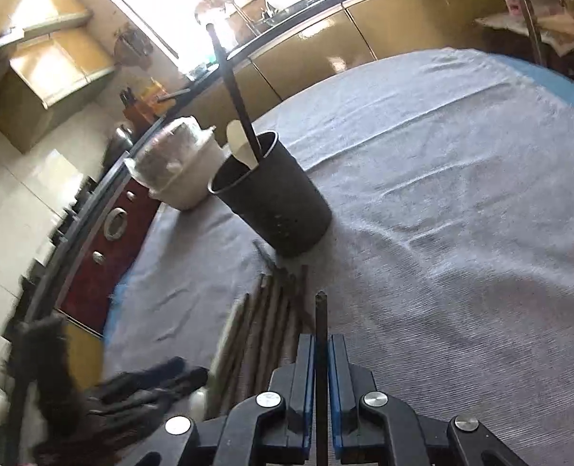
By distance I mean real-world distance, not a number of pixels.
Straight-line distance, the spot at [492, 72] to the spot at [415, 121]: 0.160 m.
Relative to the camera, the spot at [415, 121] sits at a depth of 0.316 m.
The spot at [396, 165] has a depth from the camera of 0.288 m.
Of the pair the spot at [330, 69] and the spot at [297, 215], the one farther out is the spot at [330, 69].
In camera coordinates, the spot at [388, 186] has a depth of 0.275 m.
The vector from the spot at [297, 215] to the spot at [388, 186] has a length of 0.094 m.
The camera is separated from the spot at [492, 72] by 0.291 m.
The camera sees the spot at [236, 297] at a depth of 0.311 m.
